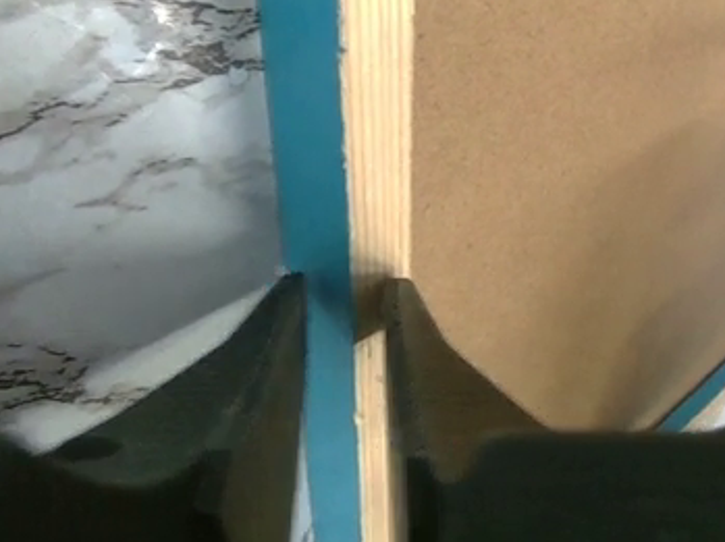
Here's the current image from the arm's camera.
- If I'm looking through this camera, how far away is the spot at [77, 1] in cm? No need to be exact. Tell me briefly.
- Looks like 10 cm.
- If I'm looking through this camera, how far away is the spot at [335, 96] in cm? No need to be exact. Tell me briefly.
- Looks like 12 cm.
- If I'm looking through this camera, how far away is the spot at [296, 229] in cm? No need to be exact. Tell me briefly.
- Looks like 15 cm.
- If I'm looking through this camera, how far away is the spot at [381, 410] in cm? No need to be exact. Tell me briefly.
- Looks like 17 cm.
